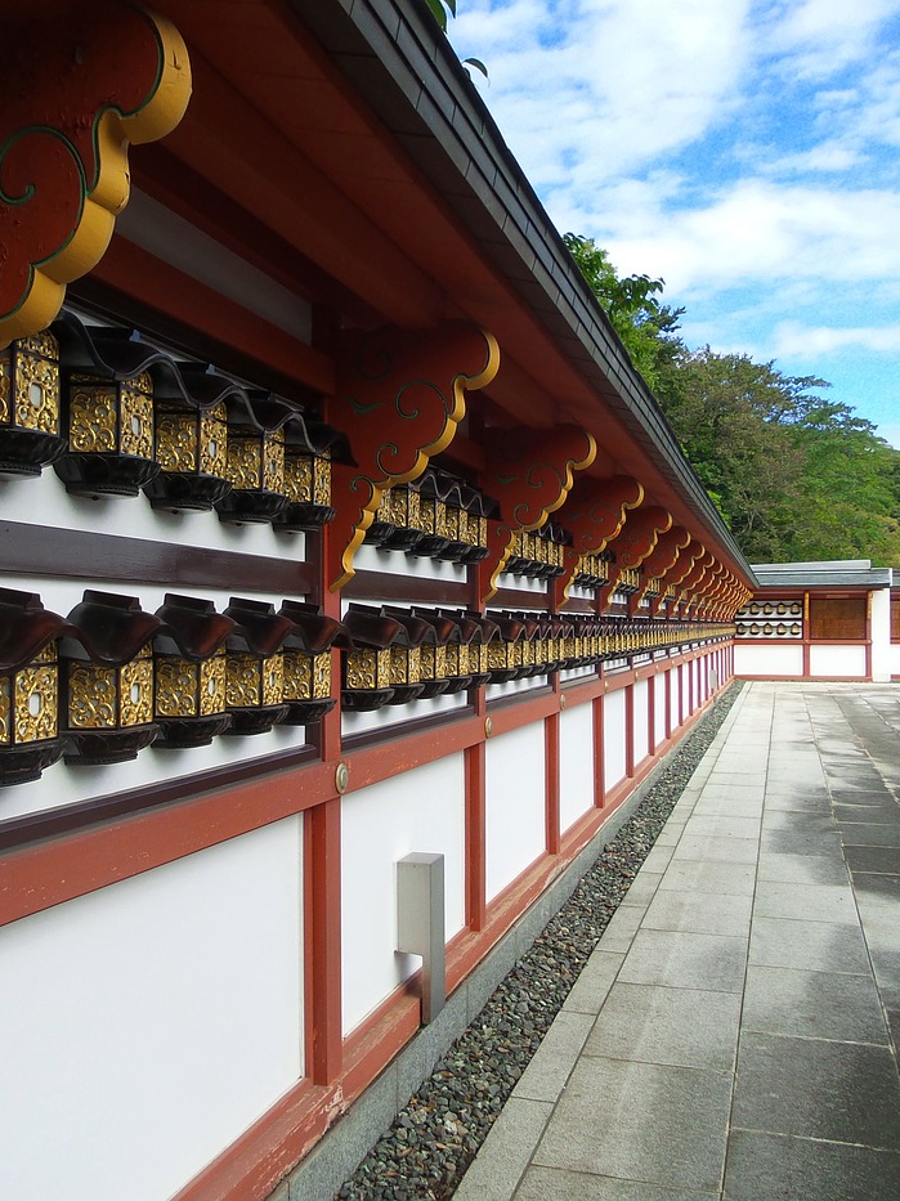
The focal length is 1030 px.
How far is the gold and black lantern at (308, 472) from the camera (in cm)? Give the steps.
Endpoints: (313, 414), (298, 531)
Real size: about 41.2 cm
Apparent size = sqrt((313 - 298)^2 + (531 - 414)^2) = 118 px
Distance = focal length * real size / apparent size = 1030 * 41.2 / 118 = 359.6 cm
